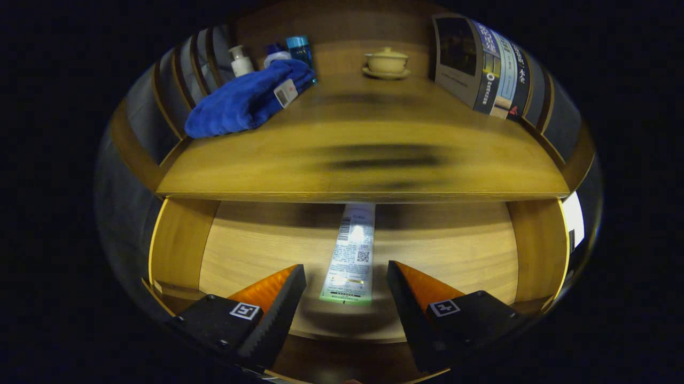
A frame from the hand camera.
<question>What distance separates the countertop @ column 363, row 160 from the blue towel @ column 245, row 98?</question>
<answer>About 0.155m.</answer>
<question>I'm wondering how far the saucer @ column 386, row 74 is from the surface at column 302, row 119.</question>
<answer>About 0.208m.</answer>
<question>Work out how far the countertop @ column 363, row 160 is from the camera's viewpoint.</question>
<answer>About 0.124m.</answer>
